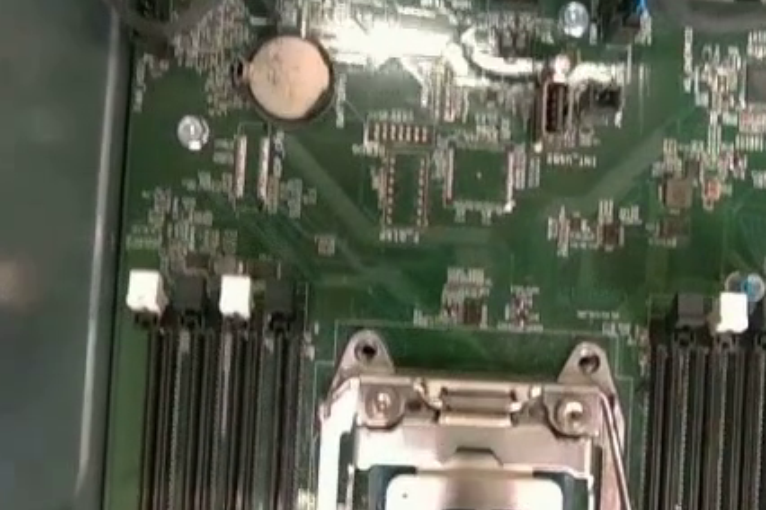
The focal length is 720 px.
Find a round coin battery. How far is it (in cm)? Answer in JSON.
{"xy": [288, 76], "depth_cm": 17.3}
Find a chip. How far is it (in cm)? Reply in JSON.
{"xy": [412, 501], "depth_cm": 16.8}
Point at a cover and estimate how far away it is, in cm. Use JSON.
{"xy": [464, 406], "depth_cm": 17.3}
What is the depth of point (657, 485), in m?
0.179
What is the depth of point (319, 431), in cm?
17.5
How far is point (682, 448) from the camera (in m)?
0.179
